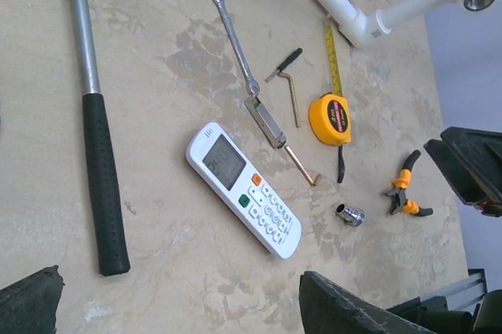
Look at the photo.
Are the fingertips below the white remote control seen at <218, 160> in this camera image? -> yes
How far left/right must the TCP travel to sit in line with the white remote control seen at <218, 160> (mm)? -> right: 23 mm
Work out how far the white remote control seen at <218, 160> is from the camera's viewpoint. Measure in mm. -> 328 mm
